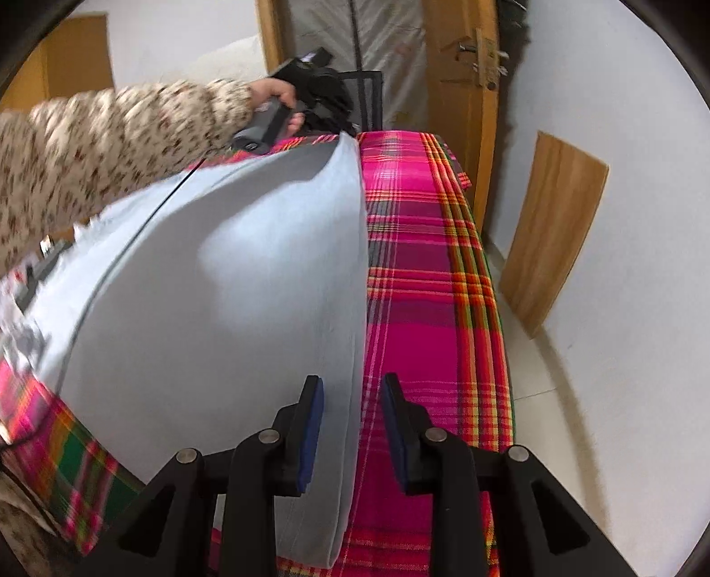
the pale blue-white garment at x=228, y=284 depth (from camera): 20 cm
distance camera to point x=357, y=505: 9 cm
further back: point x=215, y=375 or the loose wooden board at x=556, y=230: the loose wooden board at x=556, y=230
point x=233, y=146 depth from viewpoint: 22 cm
